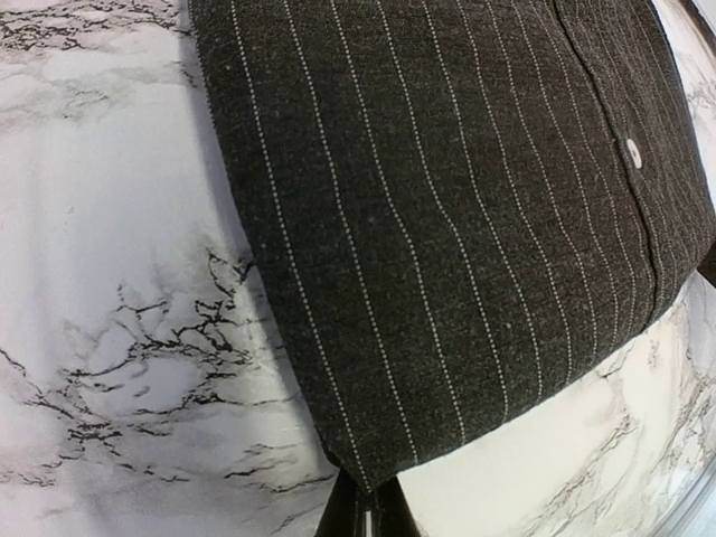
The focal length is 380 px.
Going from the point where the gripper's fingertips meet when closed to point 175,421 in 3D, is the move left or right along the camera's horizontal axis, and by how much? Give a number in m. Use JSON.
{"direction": "left", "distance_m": 0.048}

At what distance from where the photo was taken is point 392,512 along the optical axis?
6.4cm

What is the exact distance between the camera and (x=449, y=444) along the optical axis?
95 millimetres

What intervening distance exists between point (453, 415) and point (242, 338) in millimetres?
58

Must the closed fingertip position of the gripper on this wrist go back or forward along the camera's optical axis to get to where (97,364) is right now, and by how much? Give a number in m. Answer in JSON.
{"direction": "back", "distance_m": 0.018}

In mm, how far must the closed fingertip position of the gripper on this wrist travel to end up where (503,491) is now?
62

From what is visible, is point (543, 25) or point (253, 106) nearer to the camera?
point (253, 106)

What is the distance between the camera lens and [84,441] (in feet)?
0.236

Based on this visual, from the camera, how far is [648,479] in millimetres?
162

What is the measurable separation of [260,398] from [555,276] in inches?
3.63

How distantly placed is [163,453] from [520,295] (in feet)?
0.346

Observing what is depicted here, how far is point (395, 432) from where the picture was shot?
0.088m

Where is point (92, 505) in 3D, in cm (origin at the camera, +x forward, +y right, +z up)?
(7.0, -7.4, -6.2)

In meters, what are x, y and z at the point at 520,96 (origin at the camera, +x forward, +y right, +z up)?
(0.113, 0.054, 0.062)

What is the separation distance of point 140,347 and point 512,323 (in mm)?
98

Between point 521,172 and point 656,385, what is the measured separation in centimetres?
15.4

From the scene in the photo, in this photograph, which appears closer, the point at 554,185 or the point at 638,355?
the point at 554,185

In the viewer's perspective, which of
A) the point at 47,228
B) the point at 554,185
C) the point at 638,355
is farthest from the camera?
the point at 638,355

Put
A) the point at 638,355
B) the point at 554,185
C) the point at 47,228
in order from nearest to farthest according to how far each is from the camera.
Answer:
the point at 47,228 → the point at 554,185 → the point at 638,355

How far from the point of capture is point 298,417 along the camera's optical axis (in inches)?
3.66

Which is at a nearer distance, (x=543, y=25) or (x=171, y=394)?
(x=171, y=394)

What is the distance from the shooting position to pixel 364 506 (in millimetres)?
74

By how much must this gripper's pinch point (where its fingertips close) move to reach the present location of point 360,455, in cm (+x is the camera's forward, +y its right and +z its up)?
(-0.9, -0.2, 1.0)

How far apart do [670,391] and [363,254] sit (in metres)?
0.215

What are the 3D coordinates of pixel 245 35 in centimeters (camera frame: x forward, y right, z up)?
(7.9, -3.0, 6.1)

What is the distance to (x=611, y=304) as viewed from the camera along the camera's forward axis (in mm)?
112

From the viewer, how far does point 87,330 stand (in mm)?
75
